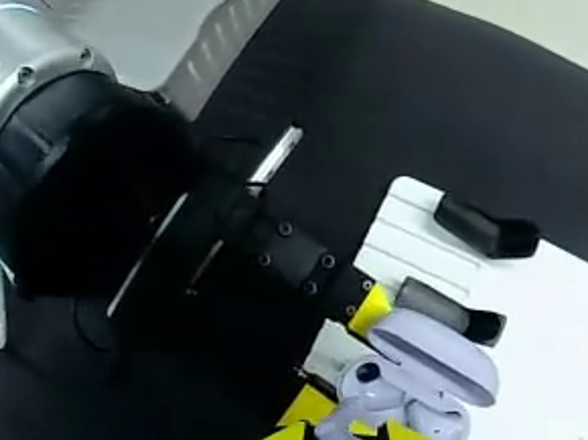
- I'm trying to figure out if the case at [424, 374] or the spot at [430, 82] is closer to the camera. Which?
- the case at [424, 374]
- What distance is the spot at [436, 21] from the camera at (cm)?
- 34.6 cm
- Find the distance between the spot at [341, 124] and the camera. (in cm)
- 32.5 cm
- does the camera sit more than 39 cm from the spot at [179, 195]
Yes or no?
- no
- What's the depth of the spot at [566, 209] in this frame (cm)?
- 27.2 cm
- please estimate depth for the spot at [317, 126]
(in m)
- 0.329 m
